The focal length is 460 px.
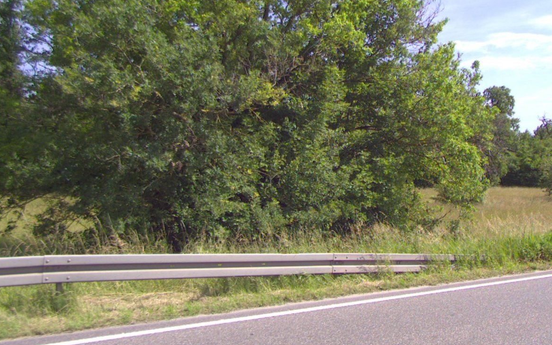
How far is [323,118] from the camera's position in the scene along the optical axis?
12079 millimetres

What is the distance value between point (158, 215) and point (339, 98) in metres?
7.94

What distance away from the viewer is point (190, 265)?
20.1 feet

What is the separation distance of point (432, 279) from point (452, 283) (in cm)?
44

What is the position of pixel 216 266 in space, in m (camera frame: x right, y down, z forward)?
(-0.79, 1.22, 6.24)

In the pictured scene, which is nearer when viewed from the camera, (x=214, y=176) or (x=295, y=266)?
(x=295, y=266)

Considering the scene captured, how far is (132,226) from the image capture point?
975 cm

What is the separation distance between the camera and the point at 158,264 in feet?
19.5

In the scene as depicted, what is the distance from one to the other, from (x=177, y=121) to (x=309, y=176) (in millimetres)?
5076

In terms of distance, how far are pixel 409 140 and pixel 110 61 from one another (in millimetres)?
11195

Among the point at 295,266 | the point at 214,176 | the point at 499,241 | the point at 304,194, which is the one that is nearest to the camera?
the point at 295,266

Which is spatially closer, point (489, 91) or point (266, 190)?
point (266, 190)

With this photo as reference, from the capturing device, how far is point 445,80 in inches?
522

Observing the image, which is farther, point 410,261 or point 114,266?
point 410,261

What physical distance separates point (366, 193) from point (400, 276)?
5529 millimetres

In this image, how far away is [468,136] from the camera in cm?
1396

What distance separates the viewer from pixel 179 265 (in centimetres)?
607

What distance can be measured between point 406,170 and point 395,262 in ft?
32.7

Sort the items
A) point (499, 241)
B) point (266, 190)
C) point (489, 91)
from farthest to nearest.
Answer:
point (489, 91) → point (266, 190) → point (499, 241)

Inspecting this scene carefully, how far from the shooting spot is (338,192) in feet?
42.3

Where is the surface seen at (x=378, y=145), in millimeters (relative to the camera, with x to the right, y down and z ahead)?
(3203, -819, 14305)

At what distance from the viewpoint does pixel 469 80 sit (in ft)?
45.8

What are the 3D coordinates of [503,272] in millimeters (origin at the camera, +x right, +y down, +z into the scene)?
(4212, 1772, 8376)
